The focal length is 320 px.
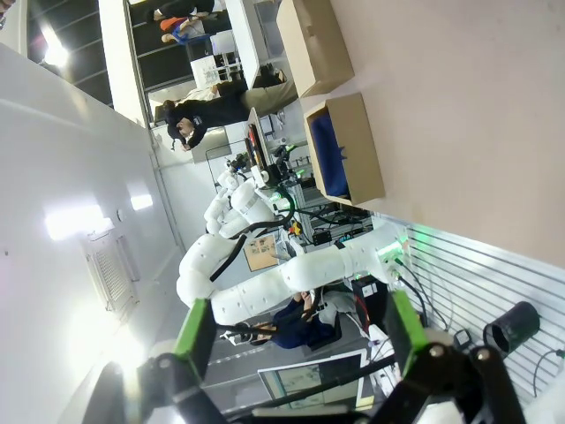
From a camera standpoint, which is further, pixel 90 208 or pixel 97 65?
pixel 97 65

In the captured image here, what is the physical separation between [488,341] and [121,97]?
6.01 m

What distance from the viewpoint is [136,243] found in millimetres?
3617

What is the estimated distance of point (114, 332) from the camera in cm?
231.3

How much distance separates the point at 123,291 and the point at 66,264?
89.6cm

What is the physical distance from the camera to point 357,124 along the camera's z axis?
66.3 centimetres

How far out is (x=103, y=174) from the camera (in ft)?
10.67

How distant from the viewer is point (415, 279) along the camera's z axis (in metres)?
0.92

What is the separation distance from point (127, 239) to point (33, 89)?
1975 millimetres

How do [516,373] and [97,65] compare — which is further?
[97,65]

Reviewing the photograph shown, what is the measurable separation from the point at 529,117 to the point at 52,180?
285.3 centimetres

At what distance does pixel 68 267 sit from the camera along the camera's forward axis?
2.02m

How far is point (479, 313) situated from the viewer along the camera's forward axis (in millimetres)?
641

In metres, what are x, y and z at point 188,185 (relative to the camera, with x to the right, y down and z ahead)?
(-1.764, -0.628, 5.775)

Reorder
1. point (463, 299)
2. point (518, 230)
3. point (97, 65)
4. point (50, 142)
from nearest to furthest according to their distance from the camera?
point (518, 230), point (463, 299), point (50, 142), point (97, 65)

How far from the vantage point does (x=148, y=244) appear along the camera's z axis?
4034 mm

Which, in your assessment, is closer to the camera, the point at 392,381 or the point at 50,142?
the point at 392,381

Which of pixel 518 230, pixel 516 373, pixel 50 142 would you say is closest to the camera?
pixel 518 230

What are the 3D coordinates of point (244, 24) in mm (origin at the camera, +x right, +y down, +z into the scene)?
(-240, -1206, 1719)

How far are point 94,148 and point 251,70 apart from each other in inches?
91.20

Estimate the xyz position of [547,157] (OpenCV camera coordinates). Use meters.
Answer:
(0.292, -0.067, 0.260)

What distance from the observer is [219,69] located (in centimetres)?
490.7

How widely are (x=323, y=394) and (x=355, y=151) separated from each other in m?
0.91
